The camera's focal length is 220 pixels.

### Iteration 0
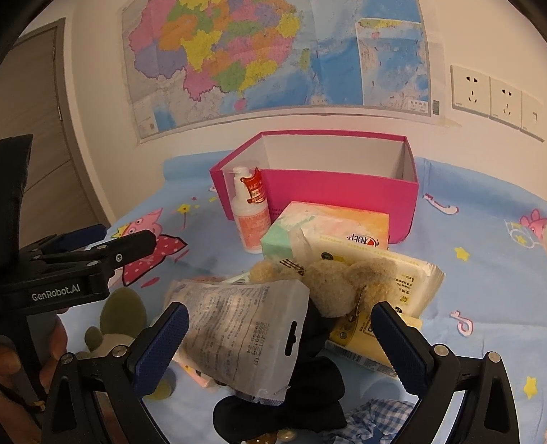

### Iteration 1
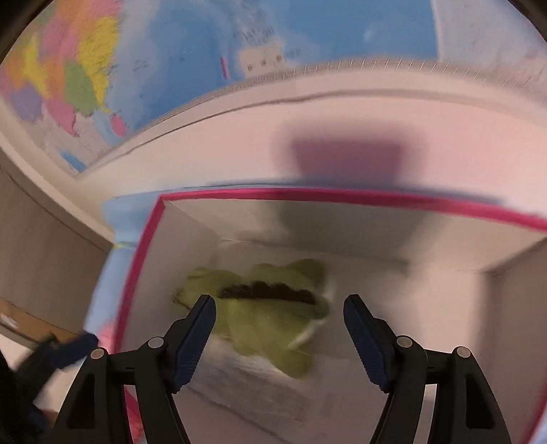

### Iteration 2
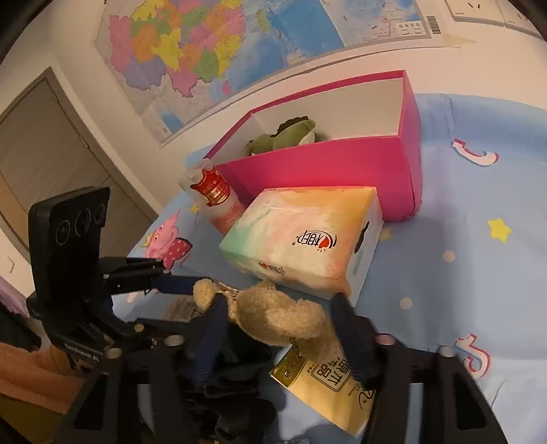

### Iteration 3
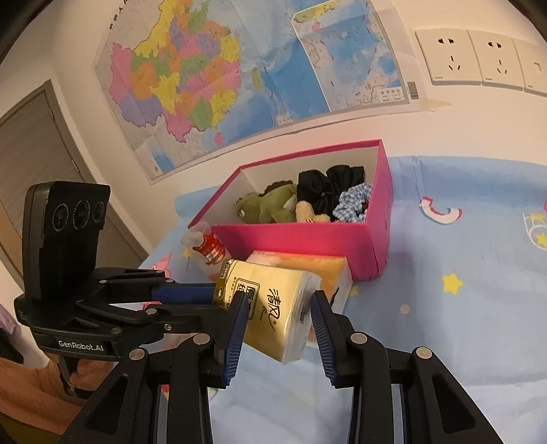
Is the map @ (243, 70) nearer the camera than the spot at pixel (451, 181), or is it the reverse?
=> Pretty sure it's the spot at pixel (451, 181).
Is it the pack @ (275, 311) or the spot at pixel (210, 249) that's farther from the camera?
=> The spot at pixel (210, 249) sits farther back.
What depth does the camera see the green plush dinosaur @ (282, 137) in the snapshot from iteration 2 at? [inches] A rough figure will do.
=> About 12 in.
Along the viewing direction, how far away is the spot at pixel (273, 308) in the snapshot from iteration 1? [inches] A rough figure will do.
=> Estimated at 5 in.
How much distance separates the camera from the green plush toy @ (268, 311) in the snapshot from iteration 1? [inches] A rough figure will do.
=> About 5 in.
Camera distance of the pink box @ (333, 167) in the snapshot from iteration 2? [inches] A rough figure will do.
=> I'd say 7 in.
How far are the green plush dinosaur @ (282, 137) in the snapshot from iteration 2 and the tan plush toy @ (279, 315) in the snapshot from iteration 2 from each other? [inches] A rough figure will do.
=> Just about 11 in.
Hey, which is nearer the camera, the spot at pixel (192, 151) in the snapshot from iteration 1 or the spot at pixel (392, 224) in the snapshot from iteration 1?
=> The spot at pixel (392, 224) in the snapshot from iteration 1 is the nearer one.
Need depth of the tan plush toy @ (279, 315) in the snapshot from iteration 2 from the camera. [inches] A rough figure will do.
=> Close to 4 in.
